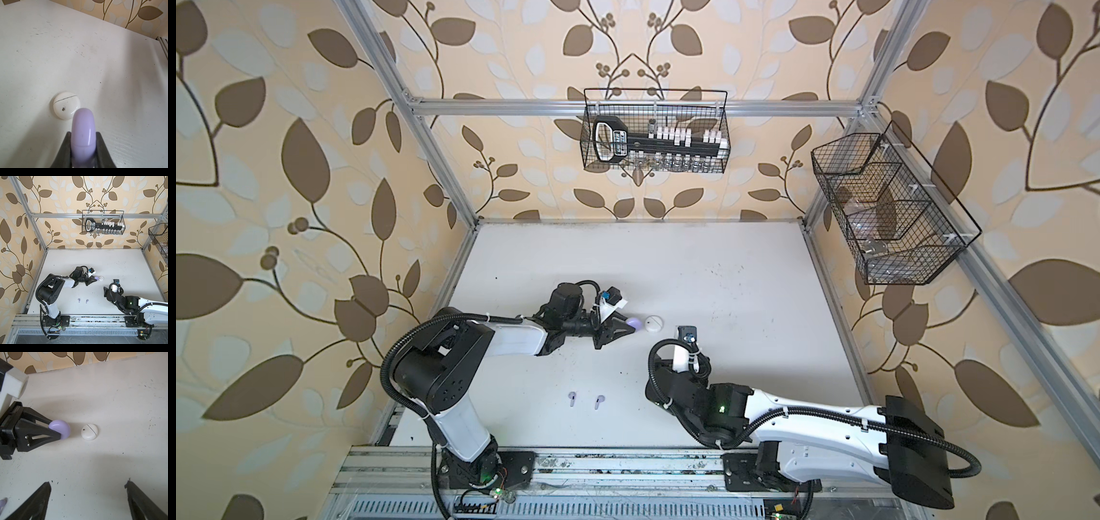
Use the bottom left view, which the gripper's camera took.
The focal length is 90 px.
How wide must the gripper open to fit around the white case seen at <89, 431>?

approx. 4.9 cm

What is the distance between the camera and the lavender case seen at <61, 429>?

approx. 20.3 cm

